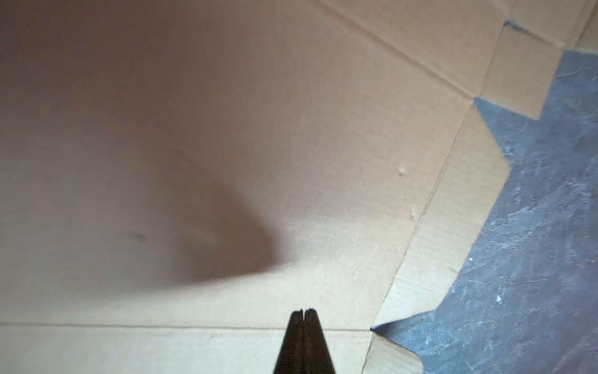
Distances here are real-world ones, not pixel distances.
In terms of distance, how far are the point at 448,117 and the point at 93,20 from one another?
0.152m

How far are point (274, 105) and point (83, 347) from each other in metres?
0.124

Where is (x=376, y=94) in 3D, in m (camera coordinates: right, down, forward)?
(0.036, -0.040, 0.108)

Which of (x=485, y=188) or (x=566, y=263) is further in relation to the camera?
(x=566, y=263)

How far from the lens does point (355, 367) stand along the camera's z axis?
15.6 cm

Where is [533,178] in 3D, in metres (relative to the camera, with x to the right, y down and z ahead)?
(0.164, -0.005, 0.161)

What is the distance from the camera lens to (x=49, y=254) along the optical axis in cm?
8.8

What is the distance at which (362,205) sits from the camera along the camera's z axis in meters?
0.123

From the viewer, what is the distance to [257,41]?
90mm

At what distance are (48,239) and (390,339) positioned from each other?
0.190 m

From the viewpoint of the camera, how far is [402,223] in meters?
0.133

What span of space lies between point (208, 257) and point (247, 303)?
0.031 m

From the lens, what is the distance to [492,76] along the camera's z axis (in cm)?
12.5

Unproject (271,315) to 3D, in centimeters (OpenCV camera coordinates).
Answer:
(-1.5, 6.4, 12.5)

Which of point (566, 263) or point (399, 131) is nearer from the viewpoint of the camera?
point (399, 131)

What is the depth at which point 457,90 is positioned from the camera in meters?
0.120

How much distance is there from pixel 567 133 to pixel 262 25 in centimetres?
21.3

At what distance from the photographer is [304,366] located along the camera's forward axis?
0.217ft

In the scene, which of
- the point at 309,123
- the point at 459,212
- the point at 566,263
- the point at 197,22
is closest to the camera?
the point at 197,22

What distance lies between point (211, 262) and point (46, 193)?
0.061 meters

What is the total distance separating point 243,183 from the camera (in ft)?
0.337

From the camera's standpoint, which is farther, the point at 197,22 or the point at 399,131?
the point at 399,131

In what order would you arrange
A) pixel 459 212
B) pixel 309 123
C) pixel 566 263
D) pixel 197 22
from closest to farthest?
pixel 197 22, pixel 309 123, pixel 459 212, pixel 566 263
